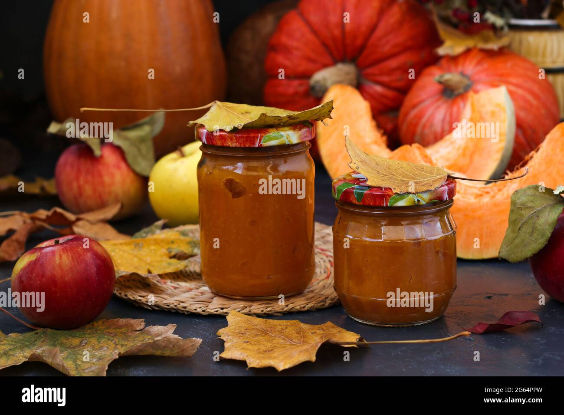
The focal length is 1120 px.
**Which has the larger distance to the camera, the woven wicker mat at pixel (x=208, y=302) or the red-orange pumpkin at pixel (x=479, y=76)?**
red-orange pumpkin

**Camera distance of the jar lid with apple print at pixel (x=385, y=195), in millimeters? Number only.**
740

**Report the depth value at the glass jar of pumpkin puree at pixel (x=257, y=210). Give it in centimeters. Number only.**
79.5

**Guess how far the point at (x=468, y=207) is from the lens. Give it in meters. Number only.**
0.929

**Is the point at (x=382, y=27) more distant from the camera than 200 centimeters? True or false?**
False.

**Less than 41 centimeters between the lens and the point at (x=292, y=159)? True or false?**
False.

